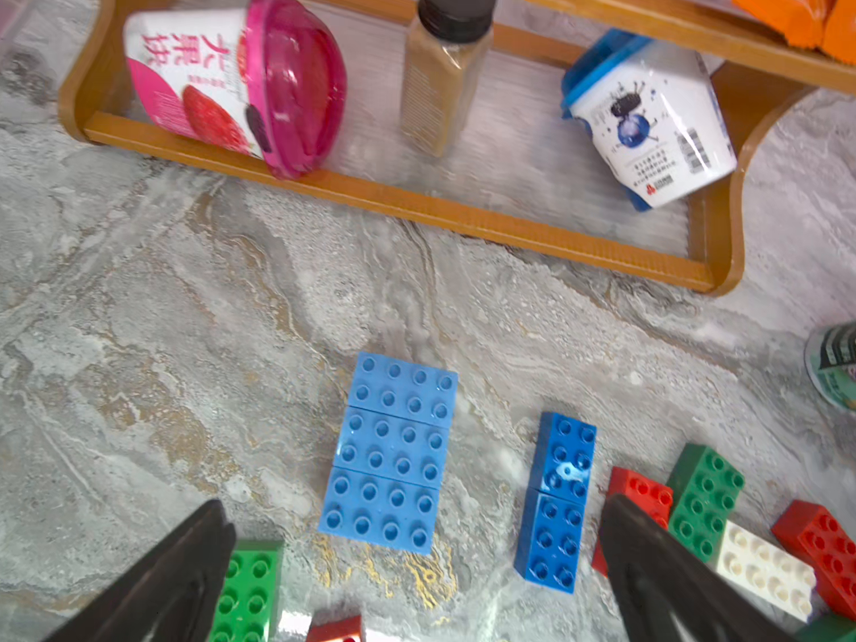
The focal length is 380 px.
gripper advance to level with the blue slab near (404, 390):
12 cm
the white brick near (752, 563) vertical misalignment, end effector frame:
Down by 17 cm
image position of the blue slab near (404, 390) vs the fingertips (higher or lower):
Higher
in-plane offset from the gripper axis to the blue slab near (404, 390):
Left by 1 cm / down by 6 cm
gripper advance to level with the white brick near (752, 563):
9 cm
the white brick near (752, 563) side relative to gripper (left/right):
Right
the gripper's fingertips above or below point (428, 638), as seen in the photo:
Above
